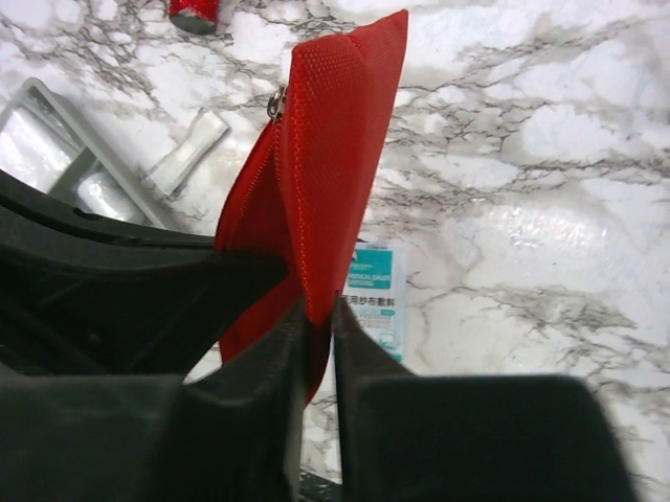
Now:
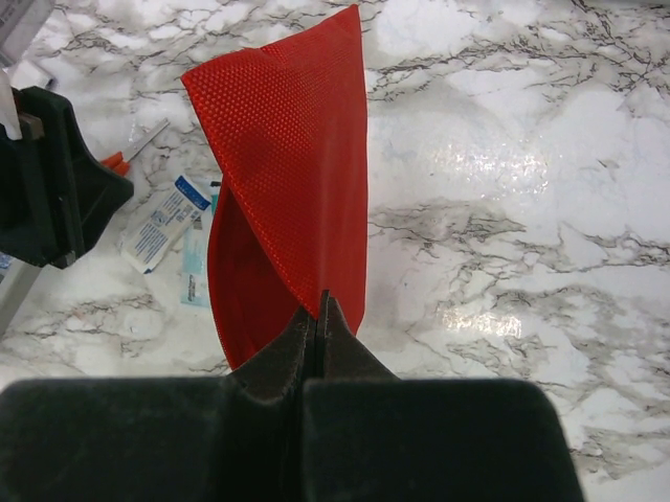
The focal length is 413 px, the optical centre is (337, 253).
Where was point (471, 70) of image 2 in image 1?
[605, 179]
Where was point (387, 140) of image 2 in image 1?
[518, 227]
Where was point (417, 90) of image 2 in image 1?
[552, 188]
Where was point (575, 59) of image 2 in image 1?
out of view
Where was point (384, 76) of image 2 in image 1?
[524, 172]
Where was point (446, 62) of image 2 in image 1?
[583, 168]
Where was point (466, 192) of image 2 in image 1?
[584, 285]
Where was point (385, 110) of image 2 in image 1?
[520, 201]
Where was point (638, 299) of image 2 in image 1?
out of view
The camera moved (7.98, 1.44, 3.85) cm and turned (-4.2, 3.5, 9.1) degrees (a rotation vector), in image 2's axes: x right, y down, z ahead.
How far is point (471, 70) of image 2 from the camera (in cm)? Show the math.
In image 1: (605, 179)
Lens distortion: small
Corrected for the turn = (605, 179) rotated by (4.2, -3.5, -9.1) degrees = (558, 112)
Disparity in x = 558 - 471 = 87 px
Pixels from centre = 558 - 337 = 221 px
Depth = (focal length * move right - pixels from centre * move ahead) / disparity = (413 * 7.98 - 221 * 3.85) / 87 = (3295.74 - 850.85) / 87 = 2444.89 / 87 = 28.1 cm
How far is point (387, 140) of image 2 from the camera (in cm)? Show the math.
In image 1: (518, 227)
Lens distortion: small
Corrected for the turn = (518, 227) rotated by (4.2, -3.5, -9.1) degrees = (482, 171)
Disparity in x = 482 - 387 = 95 px
Pixels from centre = 482 - 337 = 145 px
Depth = (focal length * move right - pixels from centre * move ahead) / disparity = (413 * 7.98 - 145 * 3.85) / 95 = (3295.74 - 558.25) / 95 = 2737.49 / 95 = 28.8 cm
